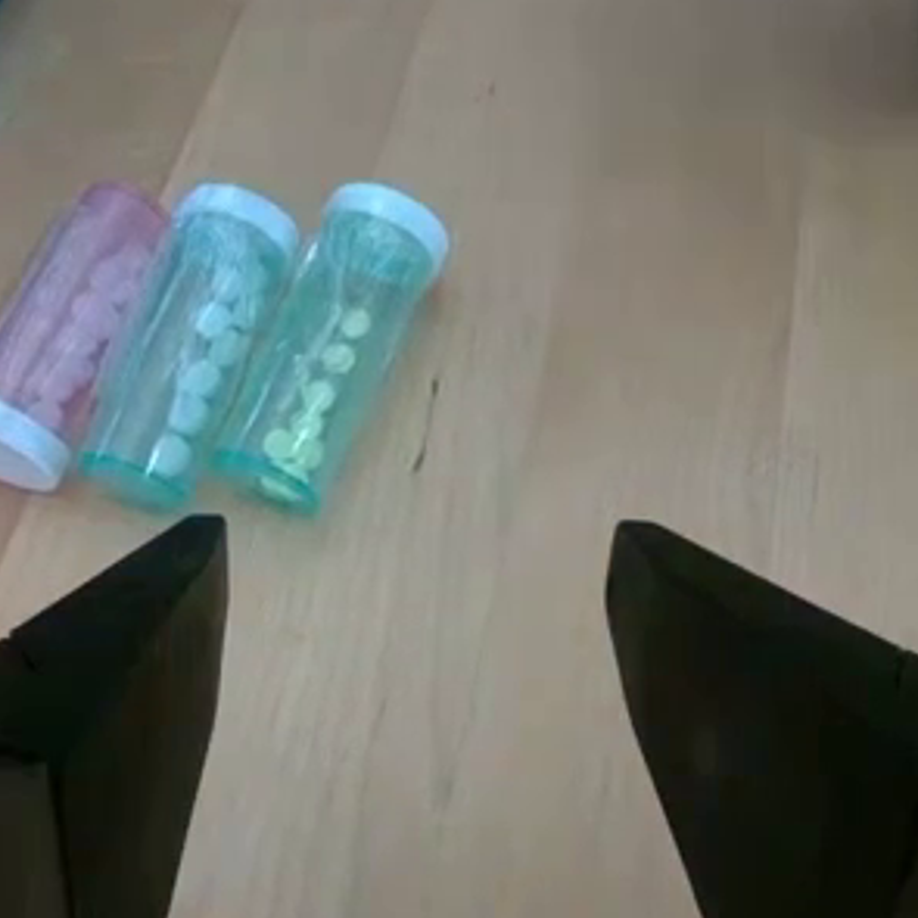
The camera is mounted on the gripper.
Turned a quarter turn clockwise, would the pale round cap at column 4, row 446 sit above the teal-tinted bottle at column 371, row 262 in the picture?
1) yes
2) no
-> 1
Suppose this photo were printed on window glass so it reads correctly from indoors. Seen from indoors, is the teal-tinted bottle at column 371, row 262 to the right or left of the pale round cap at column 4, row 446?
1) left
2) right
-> 2
